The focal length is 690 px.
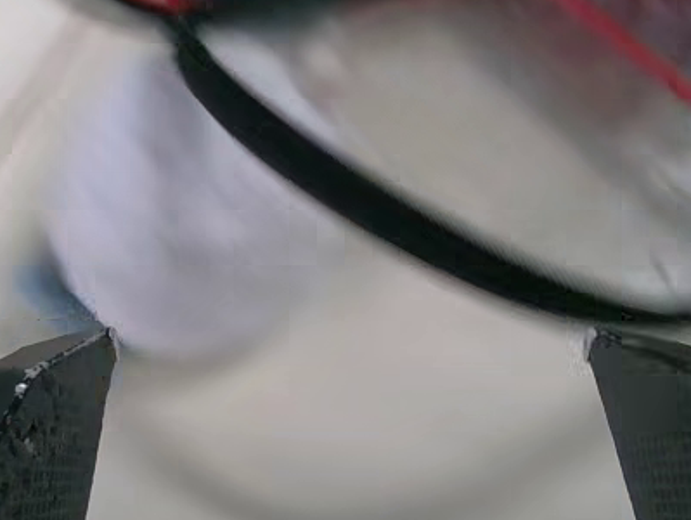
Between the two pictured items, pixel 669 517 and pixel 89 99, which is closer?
pixel 669 517

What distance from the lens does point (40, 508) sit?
68mm

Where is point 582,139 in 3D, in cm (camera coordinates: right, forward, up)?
(7.9, 23.9, 4.0)

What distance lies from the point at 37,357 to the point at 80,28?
0.204 m

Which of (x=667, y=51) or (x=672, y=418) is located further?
(x=667, y=51)

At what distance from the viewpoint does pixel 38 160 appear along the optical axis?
21.3 centimetres

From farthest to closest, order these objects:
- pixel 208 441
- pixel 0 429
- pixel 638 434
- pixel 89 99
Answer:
1. pixel 89 99
2. pixel 208 441
3. pixel 638 434
4. pixel 0 429

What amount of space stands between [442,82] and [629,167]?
0.224 ft

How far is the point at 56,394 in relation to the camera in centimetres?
7.5

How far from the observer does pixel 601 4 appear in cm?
26.4

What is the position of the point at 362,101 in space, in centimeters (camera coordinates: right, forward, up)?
(0.5, 23.5, 5.3)

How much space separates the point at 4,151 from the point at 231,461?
12.7 cm

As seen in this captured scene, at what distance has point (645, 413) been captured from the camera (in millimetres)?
89

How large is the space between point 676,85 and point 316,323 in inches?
6.31

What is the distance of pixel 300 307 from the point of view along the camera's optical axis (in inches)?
7.53

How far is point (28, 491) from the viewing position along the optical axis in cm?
6.6

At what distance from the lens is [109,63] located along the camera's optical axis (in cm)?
23.8

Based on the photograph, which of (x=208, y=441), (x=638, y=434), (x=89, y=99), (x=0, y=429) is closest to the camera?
(x=0, y=429)

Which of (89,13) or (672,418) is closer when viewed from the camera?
(672,418)

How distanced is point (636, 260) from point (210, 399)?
0.135 meters

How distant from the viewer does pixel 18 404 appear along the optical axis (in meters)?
0.066

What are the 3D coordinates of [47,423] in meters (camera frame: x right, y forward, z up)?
(-0.033, 0.072, -0.018)

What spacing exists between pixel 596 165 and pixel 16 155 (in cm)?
18.9
